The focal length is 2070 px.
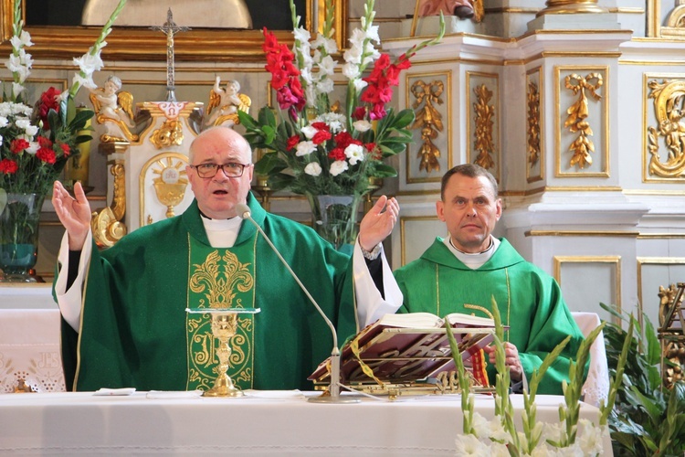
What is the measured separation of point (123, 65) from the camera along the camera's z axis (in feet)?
40.6

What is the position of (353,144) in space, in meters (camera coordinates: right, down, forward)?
(0.06, -0.43, 10.69)

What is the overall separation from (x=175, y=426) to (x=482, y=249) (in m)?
3.61

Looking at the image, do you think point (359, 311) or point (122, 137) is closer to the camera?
point (359, 311)

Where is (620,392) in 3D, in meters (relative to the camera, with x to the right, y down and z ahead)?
(1.21, 0.71, 8.97)

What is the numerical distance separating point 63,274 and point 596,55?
4.91 m

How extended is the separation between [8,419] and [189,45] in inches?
279

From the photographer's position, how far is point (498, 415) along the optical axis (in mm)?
3392

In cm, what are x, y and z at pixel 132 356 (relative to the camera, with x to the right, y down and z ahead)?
(-82, 50, 807)

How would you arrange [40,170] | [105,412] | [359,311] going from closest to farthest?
1. [105,412]
2. [359,311]
3. [40,170]

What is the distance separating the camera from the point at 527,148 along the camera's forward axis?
12.2 meters

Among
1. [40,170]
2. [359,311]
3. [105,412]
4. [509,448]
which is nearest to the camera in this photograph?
[509,448]

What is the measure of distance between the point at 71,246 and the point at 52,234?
470cm

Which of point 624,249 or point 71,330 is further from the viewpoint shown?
point 624,249

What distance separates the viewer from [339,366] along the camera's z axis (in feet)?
19.7

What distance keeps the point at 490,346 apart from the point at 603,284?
463cm

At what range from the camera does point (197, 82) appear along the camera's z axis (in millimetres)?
12462

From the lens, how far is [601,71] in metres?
11.7

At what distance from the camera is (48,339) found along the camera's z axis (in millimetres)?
9403

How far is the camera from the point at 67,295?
7668mm

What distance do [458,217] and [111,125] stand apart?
3.21 m

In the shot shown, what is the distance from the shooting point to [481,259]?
8.99 meters

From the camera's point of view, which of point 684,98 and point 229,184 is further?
point 684,98
